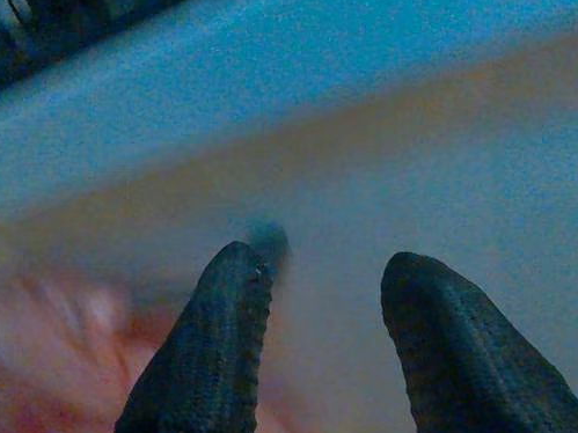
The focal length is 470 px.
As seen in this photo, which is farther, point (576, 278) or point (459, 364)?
point (576, 278)

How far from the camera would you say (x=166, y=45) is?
0.546ft

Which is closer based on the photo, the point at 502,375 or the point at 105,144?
the point at 502,375

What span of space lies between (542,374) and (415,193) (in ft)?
0.437

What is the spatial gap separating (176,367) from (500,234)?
171 mm

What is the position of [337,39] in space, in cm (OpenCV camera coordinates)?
(1.6, -5.7, 15.3)

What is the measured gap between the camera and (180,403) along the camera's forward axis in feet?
0.196

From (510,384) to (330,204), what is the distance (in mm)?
144

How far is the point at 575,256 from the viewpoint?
19.8cm

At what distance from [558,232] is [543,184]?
0.026 m

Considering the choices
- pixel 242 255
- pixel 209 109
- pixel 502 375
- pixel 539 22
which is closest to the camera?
pixel 502 375

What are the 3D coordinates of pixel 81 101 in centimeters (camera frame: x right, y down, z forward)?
(-8.1, -4.5, 18.4)

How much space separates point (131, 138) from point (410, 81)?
11.1cm

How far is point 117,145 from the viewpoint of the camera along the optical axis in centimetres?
19.5

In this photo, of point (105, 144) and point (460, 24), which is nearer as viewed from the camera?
point (460, 24)

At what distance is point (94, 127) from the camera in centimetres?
19.1

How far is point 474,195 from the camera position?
0.188 m

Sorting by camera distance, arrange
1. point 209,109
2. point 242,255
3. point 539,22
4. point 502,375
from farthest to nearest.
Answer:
1. point 209,109
2. point 539,22
3. point 242,255
4. point 502,375

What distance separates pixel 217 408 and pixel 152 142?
0.151 meters

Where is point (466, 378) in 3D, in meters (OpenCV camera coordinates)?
(0.024, 0.022, 0.063)

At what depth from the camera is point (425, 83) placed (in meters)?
0.160

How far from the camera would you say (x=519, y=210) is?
0.620ft

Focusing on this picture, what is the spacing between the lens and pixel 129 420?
0.061m
